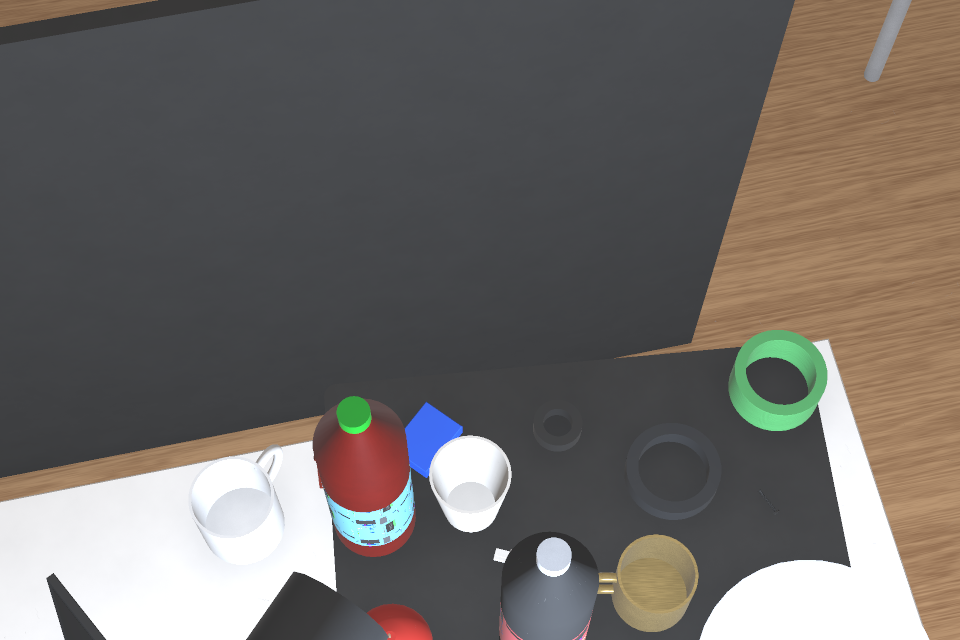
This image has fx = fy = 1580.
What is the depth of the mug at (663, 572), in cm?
164.7
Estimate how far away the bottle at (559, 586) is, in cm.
141.7
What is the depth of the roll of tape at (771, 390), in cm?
172.1
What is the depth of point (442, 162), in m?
1.860
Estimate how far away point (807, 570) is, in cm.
165.2
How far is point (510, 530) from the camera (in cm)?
168.6
